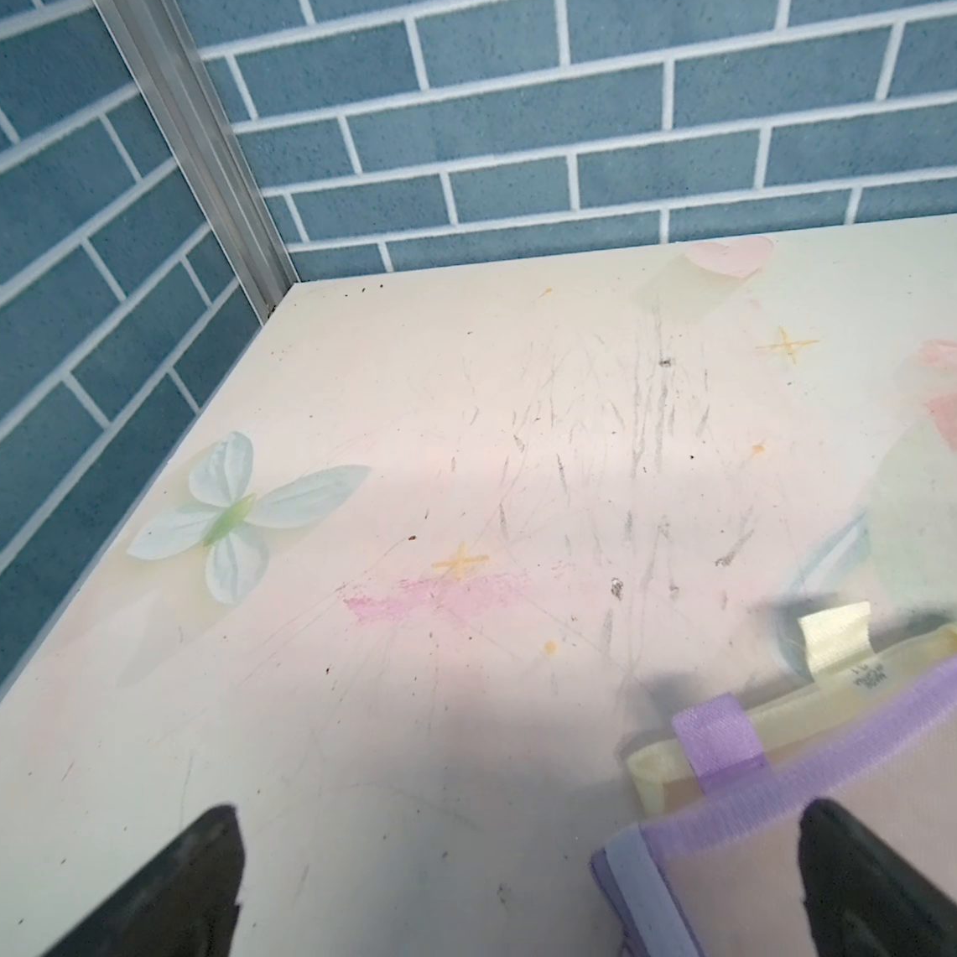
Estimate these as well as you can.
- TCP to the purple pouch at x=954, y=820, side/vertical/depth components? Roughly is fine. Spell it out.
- right: eleven centimetres; down: five centimetres; forward: three centimetres
